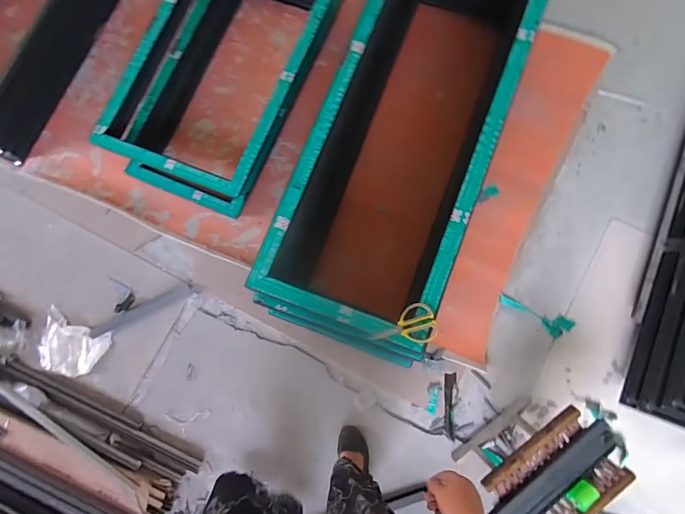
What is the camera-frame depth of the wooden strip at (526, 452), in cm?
102.8
